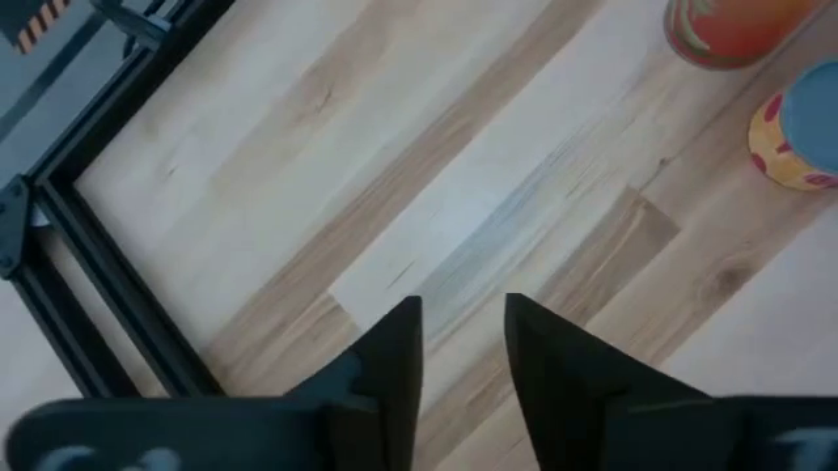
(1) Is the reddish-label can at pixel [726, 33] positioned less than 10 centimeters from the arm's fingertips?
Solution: No.
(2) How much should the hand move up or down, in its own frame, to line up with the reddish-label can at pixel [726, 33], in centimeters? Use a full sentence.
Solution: In the end effector's frame, the vertical correction needed to align with the reddish-label can at pixel [726, 33] is 8.2 centimeters up.
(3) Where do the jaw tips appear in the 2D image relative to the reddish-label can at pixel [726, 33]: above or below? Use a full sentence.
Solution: The jaw tips appear below the reddish-label can at pixel [726, 33] in the 2D image.
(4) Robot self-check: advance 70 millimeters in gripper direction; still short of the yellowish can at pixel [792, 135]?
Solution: Yes.
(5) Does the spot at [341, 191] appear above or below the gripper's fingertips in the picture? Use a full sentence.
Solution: In the picture, the spot at [341, 191] is above the gripper's fingertips.
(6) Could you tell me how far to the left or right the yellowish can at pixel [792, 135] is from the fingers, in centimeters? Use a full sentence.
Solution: I need to move sideways to line up with the yellowish can at pixel [792, 135], and the move is 17.8 centimeters to the right.
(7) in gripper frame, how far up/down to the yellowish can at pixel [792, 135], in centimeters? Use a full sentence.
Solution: The up/down move of the end effector in its own frame that lines it up with the yellowish can at pixel [792, 135] is 3.2 centimeters up.
